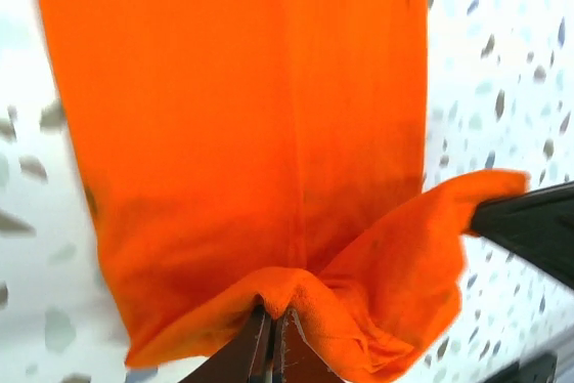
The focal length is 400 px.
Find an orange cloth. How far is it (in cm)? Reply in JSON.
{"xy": [248, 133], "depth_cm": 20.2}
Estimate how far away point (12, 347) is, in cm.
16.9
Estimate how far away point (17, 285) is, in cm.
16.5
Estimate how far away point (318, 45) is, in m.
0.214
